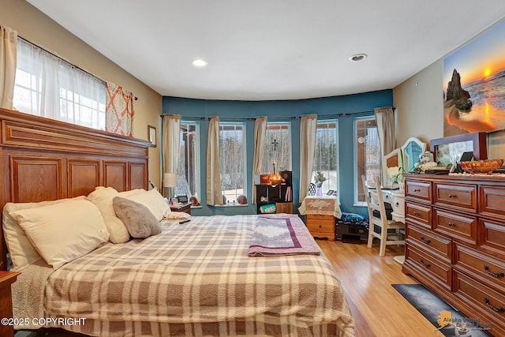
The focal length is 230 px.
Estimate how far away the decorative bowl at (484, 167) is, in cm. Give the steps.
Opposite edges: (460, 165), (503, 162)
Actual span ~ 34.7 cm
Span in the image = sqrt((503 - 460)**2 + (165 - 162)**2) = 43 px
Depth = focal length * actual span / span in the image = 230 * 34.7 / 43 = 185.6 cm
